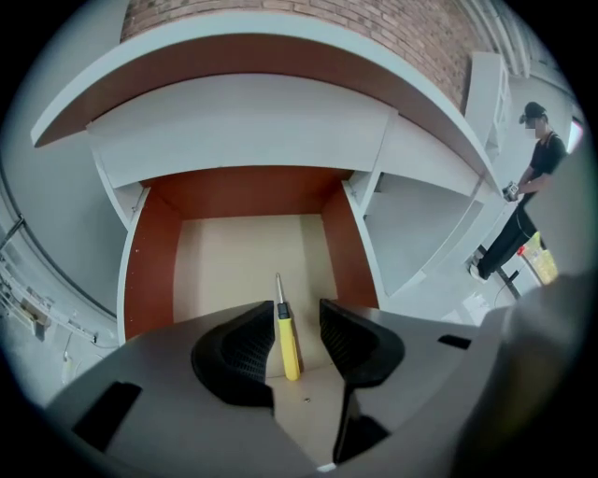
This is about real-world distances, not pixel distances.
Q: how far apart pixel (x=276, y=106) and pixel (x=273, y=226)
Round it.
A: 7 inches.
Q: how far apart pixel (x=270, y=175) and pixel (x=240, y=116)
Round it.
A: 3 inches.
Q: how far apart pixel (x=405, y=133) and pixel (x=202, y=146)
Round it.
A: 8 inches.
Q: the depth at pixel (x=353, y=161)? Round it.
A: 5 inches.
